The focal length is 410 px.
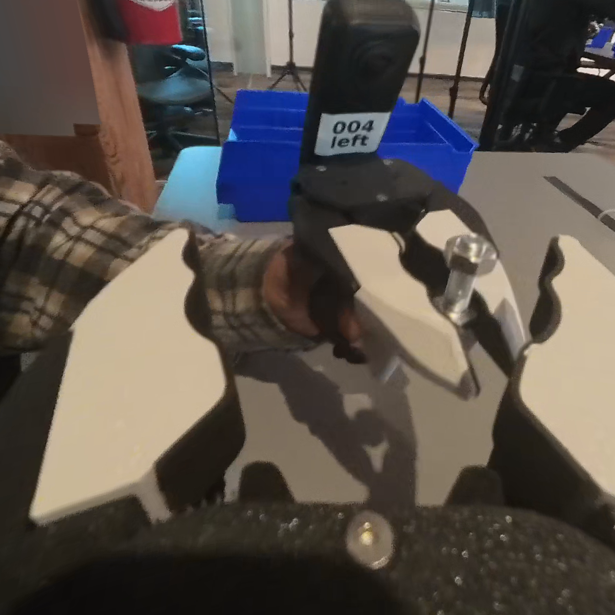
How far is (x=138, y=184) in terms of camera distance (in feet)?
2.59

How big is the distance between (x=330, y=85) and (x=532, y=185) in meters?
0.54

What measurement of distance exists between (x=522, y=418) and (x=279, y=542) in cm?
4.2

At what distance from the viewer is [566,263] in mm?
96

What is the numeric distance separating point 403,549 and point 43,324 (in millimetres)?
359

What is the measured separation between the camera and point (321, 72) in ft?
0.59

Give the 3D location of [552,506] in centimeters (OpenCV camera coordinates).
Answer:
(4.0, 3.2, 6.5)

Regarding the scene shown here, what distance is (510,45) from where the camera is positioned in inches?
41.06

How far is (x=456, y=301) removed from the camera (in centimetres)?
15.0

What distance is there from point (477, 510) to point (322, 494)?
221 millimetres

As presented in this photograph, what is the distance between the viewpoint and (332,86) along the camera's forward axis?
0.603ft

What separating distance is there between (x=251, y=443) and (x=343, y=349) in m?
0.08

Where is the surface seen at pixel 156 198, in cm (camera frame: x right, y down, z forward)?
(-29.4, -22.7, 86.7)

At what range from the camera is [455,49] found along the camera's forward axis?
4.32 meters

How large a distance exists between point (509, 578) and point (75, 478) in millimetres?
59

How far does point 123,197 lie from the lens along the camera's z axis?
74.0 cm

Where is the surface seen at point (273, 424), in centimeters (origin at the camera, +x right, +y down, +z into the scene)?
(-1.9, 7.5, 29.5)

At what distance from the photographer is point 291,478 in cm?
26.7
